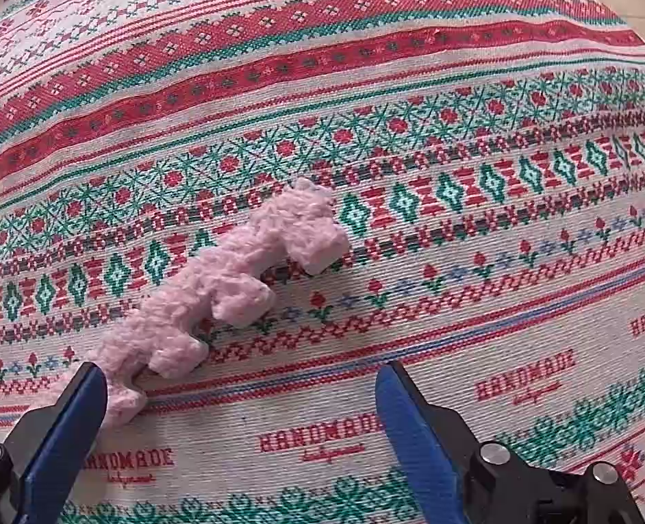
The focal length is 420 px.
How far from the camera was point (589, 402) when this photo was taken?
4.74 inches

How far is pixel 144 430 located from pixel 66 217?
8.8 cm

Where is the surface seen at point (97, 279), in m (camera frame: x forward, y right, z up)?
(0.138, -0.081, -0.006)

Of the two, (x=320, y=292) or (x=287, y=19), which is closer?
(x=320, y=292)

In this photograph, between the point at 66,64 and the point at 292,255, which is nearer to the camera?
the point at 292,255

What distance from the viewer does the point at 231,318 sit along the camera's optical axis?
0.404 ft

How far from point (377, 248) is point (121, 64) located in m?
0.137

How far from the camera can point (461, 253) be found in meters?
0.136

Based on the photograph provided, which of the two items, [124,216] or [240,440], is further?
[124,216]

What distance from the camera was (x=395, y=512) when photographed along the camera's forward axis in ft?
0.373

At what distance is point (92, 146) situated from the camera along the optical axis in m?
0.151

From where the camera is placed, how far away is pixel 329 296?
134 mm

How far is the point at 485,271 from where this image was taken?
0.441ft

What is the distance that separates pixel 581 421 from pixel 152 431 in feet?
0.481

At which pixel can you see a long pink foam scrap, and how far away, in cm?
(216, 285), 12.4 cm

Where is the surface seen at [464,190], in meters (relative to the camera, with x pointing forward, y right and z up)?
(0.142, 0.051, 0.025)

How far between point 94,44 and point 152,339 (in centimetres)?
14.8

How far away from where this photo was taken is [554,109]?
0.490ft
